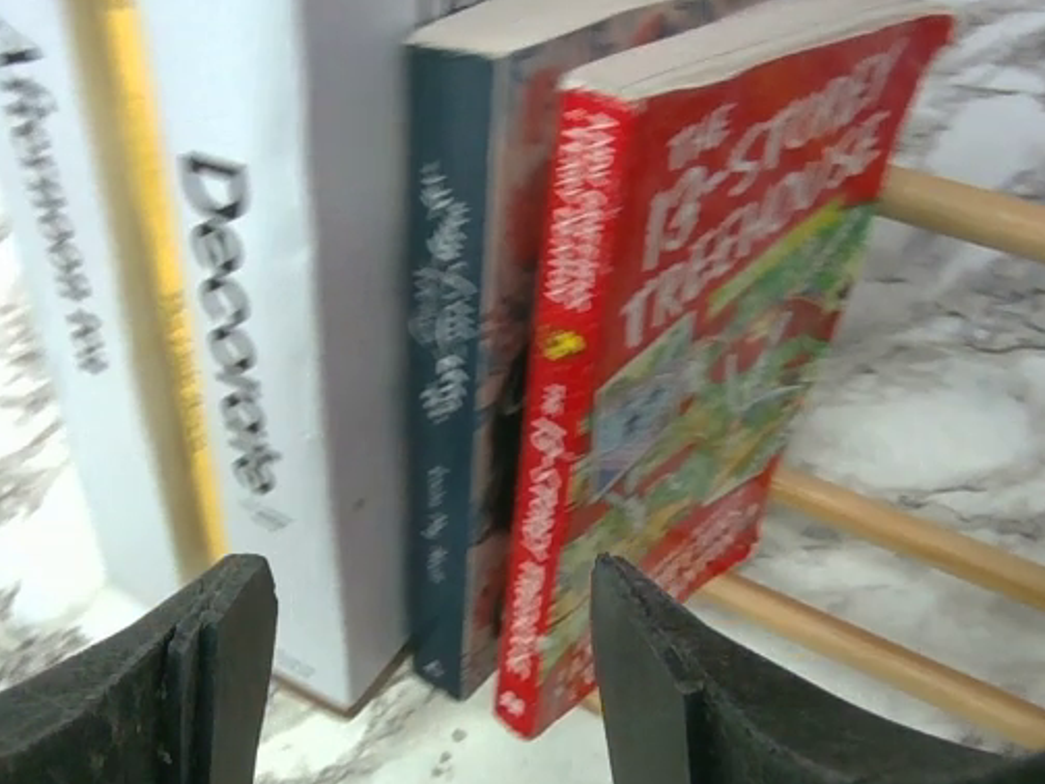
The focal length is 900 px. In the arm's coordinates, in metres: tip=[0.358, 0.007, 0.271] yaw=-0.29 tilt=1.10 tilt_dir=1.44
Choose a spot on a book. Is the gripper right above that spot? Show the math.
Book: pixel (728, 123)
Where the gripper would land: (553, 600)
Offset right in the image ≈ 0.053 m
Offset up in the image ≈ 0.090 m
Image right, in the arm's axes = (cos(yaw), sin(yaw)) = (cos(-0.29), sin(-0.29)) = (0.958, -0.286)
Image up, in the arm's axes = (-sin(yaw), cos(yaw)) = (0.286, 0.958)
Move = offset right × image right + offset up × image up = 0.053 × (0.958, -0.286) + 0.090 × (0.286, 0.958) = (0.077, 0.071) m
Target = tip + move = (0.358, 0.007) + (0.077, 0.071) = (0.435, 0.078) m
Length of the move = √(0.077² + 0.071²) = 0.105 m
Lined up (within 0.02 m)? 0.105 ≥ 0.02, so no
